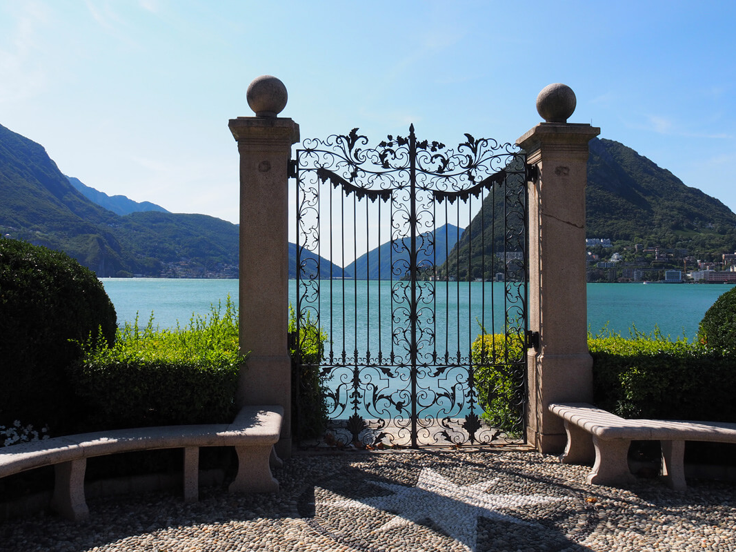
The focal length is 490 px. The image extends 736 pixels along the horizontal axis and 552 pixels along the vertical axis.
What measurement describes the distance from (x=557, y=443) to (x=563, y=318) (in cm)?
143

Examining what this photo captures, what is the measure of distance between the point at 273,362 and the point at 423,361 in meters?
1.88

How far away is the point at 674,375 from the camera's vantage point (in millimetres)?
5054

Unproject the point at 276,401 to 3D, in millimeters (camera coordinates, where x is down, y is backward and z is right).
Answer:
(1391, -5398, -1007)

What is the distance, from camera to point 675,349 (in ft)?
18.2

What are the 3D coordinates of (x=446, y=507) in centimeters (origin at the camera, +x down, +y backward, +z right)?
(201, -426, 68)

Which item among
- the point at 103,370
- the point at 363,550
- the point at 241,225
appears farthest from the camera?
the point at 241,225

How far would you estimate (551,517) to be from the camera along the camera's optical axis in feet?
13.3

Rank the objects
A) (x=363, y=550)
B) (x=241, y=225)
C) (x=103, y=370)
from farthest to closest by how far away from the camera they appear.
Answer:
(x=241, y=225), (x=103, y=370), (x=363, y=550)

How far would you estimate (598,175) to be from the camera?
54693mm

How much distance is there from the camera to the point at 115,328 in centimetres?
549

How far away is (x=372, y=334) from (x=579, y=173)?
848 inches

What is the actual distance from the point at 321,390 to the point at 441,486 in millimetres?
2178

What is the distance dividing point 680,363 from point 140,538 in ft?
17.1

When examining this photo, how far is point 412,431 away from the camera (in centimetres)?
604

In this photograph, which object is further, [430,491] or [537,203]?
[537,203]

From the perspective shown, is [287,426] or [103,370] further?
[287,426]

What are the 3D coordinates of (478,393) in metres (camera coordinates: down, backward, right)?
(1.64, -6.86, 1.54)

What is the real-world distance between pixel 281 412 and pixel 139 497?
4.85 feet

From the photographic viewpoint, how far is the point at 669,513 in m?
4.15

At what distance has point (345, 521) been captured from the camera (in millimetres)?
3951

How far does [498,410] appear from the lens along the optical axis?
6631 millimetres

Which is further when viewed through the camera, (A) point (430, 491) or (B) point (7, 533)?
(A) point (430, 491)
